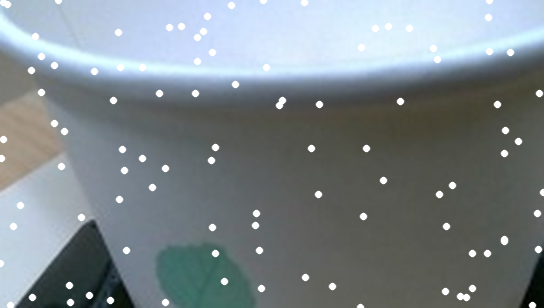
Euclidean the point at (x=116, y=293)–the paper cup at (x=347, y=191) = 4 centimetres
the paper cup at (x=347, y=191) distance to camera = 5 centimetres
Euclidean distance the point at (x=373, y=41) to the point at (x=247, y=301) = 5 centimetres
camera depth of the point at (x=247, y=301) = 6 centimetres
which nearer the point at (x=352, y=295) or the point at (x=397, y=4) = the point at (x=352, y=295)
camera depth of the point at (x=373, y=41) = 10 centimetres
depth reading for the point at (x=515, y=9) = 8 centimetres
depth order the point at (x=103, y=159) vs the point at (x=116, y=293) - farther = the point at (x=116, y=293)
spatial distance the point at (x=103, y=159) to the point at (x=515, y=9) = 6 centimetres
